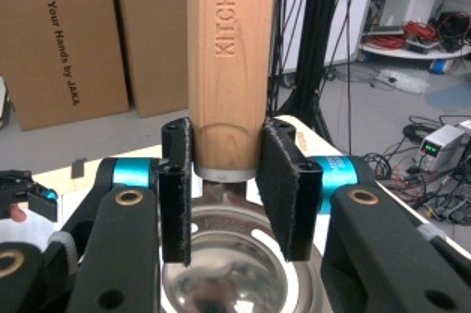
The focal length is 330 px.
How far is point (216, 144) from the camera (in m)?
0.10
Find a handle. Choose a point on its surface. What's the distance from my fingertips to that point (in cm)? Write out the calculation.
Where the fingertips would meet: at (217, 151), depth ≈ 11.2 cm
Handle: at (227, 44), depth ≈ 9.4 cm
Ahead = object depth − fingertip depth = 9.4 − 11.2 = -1.8 cm
Right of the fingertips ≈ 0.1 cm
Down from the fingertips ≈ -3.2 cm
Straight-line distance = √(ahead² + right² + down²) = √((-1.8)² + 0.1² + (-3.2)²) = 3.7 cm
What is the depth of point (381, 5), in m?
2.61
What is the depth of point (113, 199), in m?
0.07
